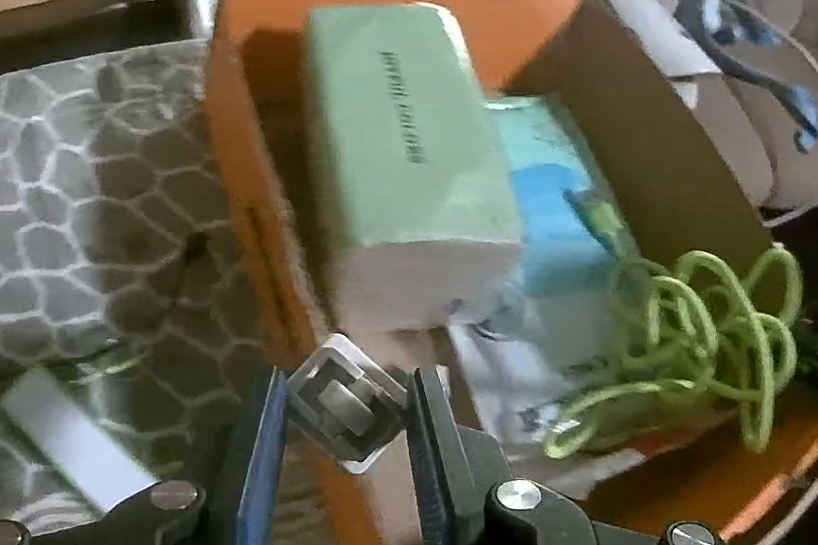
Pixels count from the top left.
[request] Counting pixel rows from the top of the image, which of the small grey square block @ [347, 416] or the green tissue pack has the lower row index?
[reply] The green tissue pack
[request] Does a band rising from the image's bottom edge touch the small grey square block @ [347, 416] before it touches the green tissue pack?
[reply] Yes
